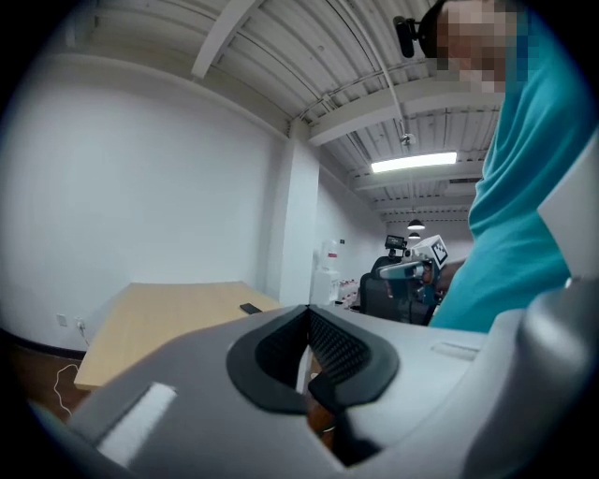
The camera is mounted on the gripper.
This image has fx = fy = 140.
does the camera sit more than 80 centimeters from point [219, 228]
Yes
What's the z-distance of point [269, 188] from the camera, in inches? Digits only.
61.0
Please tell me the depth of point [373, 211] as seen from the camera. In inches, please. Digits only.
181.6
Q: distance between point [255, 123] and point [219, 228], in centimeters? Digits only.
128.9
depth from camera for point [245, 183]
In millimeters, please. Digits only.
1338
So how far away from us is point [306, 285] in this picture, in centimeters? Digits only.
170.1
